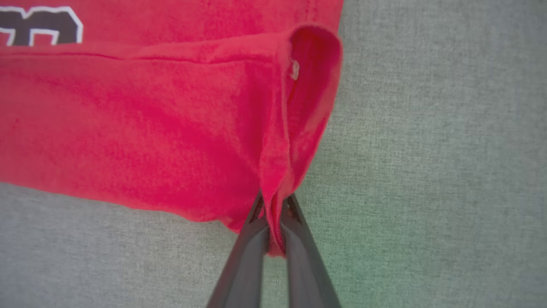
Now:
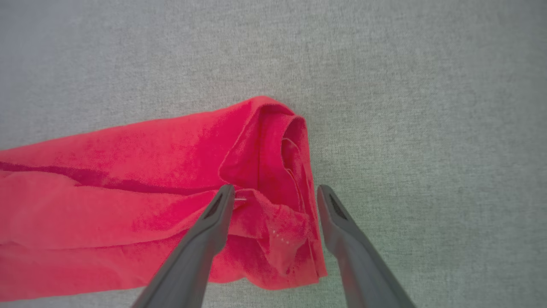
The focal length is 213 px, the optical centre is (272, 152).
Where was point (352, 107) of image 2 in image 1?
[403, 89]
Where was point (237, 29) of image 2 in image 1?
out of view
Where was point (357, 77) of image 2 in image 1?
[416, 50]
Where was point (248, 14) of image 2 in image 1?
out of view
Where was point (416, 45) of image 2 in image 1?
[489, 23]
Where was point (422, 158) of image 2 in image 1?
[474, 167]
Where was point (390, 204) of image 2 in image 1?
[428, 218]
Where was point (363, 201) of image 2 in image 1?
[397, 211]
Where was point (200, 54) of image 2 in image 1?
out of view
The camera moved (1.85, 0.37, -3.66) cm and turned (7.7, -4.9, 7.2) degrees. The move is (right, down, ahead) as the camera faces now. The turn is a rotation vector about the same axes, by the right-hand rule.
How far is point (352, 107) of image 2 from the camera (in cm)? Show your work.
Same point in image 1: (403, 89)
Lens distortion: small
Corrected for the turn = (403, 89) rotated by (-7.7, 4.9, -7.2) degrees = (417, 99)
Parallax in x = 417 - 352 = 65 px
Pixels from centre = 417 - 272 = 145 px
Depth = (focal length × move right - pixels from centre × move ahead) / parallax = (213 × 1.85 - 145 × (-3.66)) / 65 = (394.05 - (-530.7)) / 65 = 924.75 / 65 = 14.2 cm
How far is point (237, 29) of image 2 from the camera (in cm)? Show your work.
Same point in image 1: out of view, so can't triangulate
Estimated depth ≈ 16.2 cm
